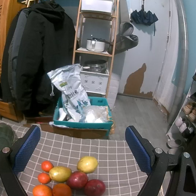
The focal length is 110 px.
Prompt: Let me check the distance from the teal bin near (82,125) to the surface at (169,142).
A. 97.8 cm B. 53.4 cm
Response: A

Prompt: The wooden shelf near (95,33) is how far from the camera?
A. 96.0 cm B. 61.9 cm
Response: A

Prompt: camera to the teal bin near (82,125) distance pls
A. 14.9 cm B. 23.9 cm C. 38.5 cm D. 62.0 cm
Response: D

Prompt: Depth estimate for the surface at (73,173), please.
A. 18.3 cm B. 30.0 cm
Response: B

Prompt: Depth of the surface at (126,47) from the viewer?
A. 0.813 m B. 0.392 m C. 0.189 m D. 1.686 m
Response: A

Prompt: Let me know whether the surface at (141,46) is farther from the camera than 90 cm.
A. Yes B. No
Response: A

